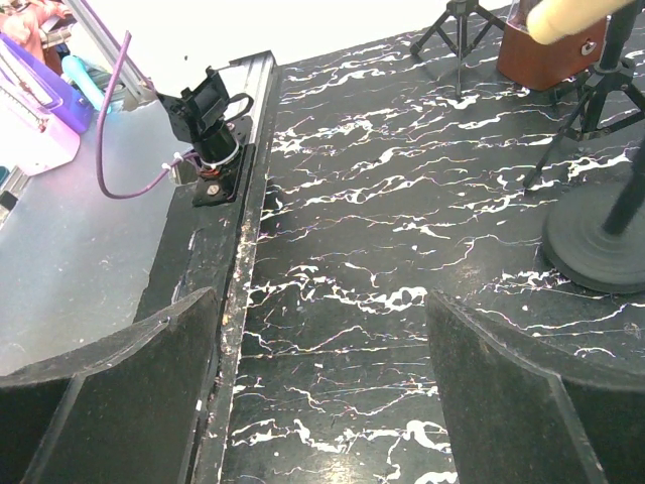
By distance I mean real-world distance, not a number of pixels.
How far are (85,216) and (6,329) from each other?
20.5cm

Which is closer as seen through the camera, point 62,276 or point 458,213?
point 458,213

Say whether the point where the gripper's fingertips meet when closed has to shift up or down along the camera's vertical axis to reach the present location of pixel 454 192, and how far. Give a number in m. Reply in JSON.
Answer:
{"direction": "up", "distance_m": 0.084}

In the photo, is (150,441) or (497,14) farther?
(497,14)

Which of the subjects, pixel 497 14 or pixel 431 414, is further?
pixel 497 14

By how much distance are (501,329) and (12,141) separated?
92.7 cm

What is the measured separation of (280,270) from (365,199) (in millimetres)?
140

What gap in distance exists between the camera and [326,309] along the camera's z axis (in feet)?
1.393

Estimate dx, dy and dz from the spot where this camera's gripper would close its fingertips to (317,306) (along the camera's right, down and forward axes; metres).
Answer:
(-0.004, 0.045, 0.280)

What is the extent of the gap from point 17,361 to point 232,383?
32.2 cm

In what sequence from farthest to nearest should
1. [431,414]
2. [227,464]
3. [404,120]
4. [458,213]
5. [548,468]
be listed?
[404,120]
[458,213]
[227,464]
[431,414]
[548,468]

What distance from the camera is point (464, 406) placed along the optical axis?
0.108 meters

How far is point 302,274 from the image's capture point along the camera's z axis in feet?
1.509

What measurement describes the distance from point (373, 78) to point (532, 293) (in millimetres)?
445

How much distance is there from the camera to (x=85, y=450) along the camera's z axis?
0.221 ft

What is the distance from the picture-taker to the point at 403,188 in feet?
1.617

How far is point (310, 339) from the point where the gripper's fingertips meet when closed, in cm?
27.1

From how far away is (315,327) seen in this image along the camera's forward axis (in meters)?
0.415

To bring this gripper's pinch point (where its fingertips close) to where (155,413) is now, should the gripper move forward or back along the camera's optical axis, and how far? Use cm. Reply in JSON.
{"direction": "back", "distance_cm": 5.4}

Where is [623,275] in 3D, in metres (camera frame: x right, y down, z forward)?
(0.266, 0.026, 0.346)

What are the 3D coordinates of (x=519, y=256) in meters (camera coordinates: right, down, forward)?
(0.198, 0.011, 0.395)

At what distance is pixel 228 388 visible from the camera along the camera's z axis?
0.406 metres

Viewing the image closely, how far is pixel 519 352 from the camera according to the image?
86 mm

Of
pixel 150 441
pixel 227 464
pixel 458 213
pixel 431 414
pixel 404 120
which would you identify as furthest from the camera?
pixel 404 120

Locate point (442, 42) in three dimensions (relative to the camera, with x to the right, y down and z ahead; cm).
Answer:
(20.1, -34.0, 65.7)

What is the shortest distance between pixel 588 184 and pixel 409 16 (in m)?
0.480

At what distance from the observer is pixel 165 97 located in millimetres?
511
